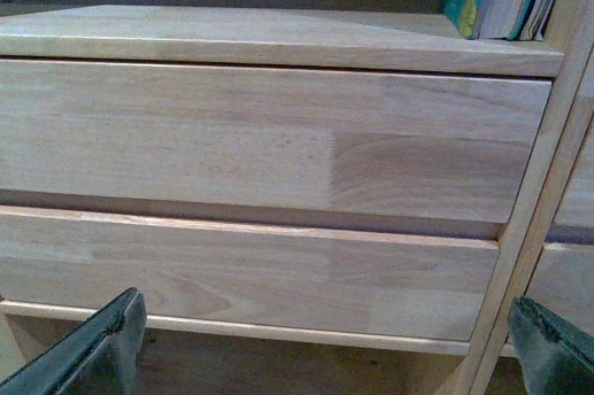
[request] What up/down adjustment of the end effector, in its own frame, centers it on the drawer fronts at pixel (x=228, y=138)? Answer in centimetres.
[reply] Down: 7.5cm.
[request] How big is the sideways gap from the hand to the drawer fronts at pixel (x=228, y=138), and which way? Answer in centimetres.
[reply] Left: 5.8cm.
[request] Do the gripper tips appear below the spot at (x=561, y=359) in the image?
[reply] No.
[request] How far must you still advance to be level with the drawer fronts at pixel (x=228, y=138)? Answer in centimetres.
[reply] About 30.4cm.
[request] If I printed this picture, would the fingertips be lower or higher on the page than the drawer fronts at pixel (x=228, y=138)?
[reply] Lower.
